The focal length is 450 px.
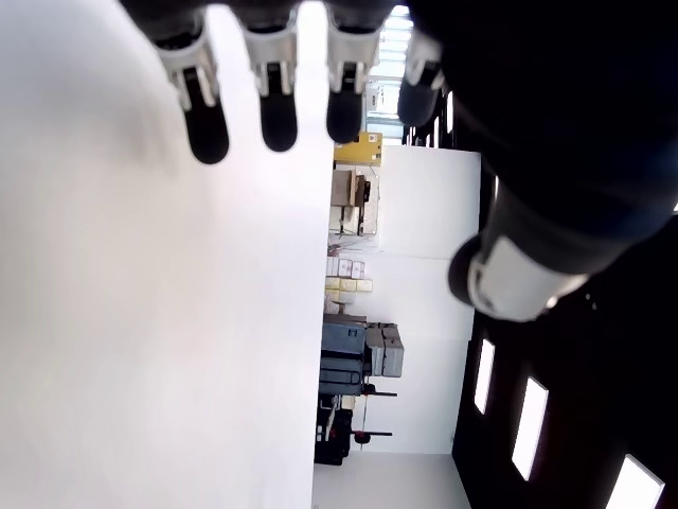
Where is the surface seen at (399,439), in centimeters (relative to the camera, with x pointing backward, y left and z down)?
(-580.5, -88.8, 256.8)

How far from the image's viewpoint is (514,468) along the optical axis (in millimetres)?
4098

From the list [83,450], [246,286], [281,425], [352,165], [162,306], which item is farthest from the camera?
[352,165]

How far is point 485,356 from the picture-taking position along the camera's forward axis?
17.798ft

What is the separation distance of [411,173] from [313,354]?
16.922 ft

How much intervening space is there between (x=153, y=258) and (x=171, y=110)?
0.168ft

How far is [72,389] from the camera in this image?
92mm

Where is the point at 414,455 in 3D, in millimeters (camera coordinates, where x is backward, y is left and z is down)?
(-5774, -1112, 2831)

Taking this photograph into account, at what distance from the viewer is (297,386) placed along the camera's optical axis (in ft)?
1.616

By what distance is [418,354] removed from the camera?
5695 mm

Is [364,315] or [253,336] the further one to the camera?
[364,315]

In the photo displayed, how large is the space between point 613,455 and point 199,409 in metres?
3.617

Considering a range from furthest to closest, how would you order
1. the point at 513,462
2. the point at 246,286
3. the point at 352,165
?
1. the point at 352,165
2. the point at 513,462
3. the point at 246,286

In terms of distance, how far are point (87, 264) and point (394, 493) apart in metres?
5.781

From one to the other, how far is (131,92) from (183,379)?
0.110m

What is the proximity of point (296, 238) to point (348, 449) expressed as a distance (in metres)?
5.848

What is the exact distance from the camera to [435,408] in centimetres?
573.1

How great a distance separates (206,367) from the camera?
0.188 meters

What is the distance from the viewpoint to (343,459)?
220.58 inches

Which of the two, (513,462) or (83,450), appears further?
(513,462)

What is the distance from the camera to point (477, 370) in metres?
5.534

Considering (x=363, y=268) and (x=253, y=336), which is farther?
(x=363, y=268)

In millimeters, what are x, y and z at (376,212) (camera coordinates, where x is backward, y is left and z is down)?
(-5616, -504, -559)
